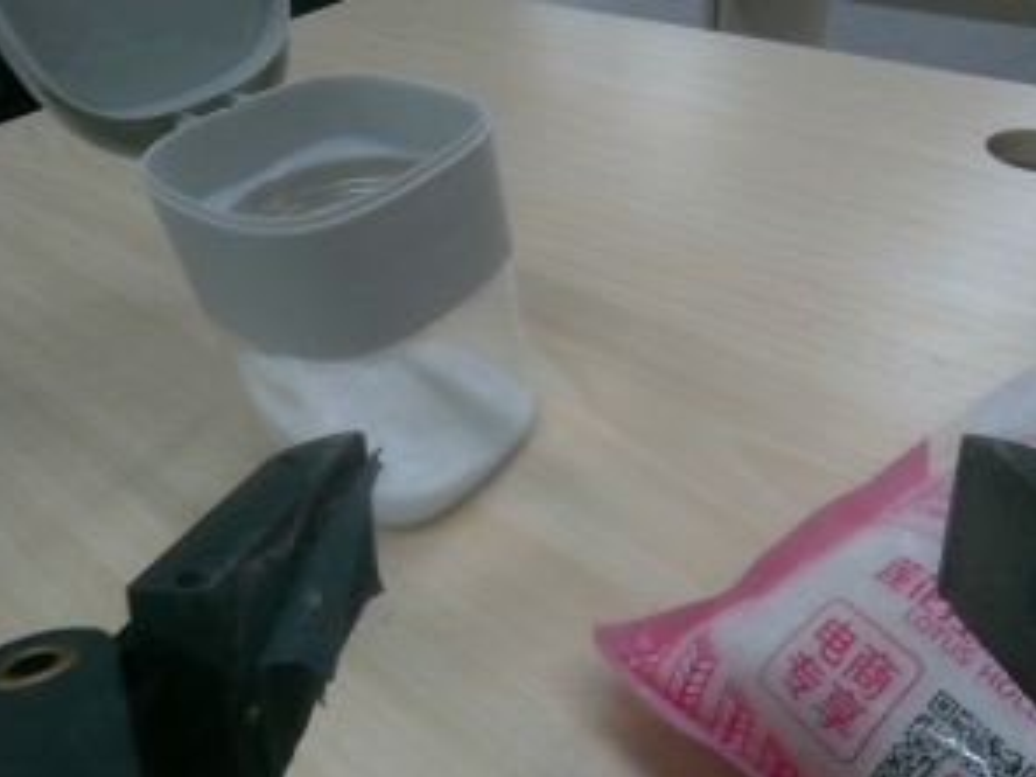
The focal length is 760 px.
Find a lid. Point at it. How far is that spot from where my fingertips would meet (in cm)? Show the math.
Where the fingertips would meet: at (647, 464), depth ≈ 11.2 cm
Lid: at (131, 64), depth ≈ 19.0 cm
Forward = object depth − fingertip depth = 19.0 − 11.2 = 7.8 cm
Right of the fingertips ≈ -12.3 cm
Down from the fingertips ≈ -9.6 cm
Distance = √(forward² + right² + down²) = √(7.8² + (-12.3)² + (-9.6)²) = 17.4 cm
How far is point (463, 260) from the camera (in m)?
0.185
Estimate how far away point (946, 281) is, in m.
0.301
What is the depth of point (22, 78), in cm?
17.3
